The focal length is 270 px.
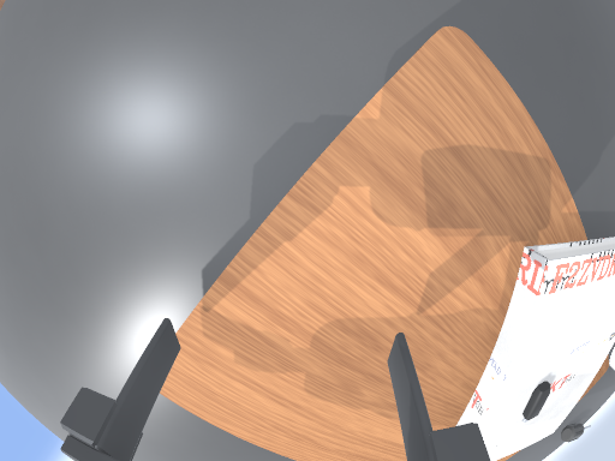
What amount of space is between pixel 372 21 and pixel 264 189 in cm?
6.4

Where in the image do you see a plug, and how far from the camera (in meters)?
(536, 401), 0.090 meters

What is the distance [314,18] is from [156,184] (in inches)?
2.93

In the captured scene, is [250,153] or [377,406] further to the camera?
[377,406]

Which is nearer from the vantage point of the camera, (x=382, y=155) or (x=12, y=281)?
(x=382, y=155)

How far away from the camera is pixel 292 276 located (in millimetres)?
91

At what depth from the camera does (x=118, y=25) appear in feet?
0.209

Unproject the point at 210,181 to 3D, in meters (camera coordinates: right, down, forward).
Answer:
(-0.031, -0.015, 0.082)

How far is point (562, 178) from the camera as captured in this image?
0.254 ft

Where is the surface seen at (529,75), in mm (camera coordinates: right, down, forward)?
(84, -59, 67)

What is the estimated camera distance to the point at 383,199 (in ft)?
0.271

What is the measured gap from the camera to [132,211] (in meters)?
0.085

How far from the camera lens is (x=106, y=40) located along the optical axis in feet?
0.214

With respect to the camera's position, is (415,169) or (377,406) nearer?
(415,169)

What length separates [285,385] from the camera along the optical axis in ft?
0.353

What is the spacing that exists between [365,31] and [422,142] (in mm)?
39

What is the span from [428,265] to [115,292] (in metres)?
0.126

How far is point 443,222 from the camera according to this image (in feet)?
0.277

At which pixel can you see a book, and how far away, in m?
[547,342], 0.084 m
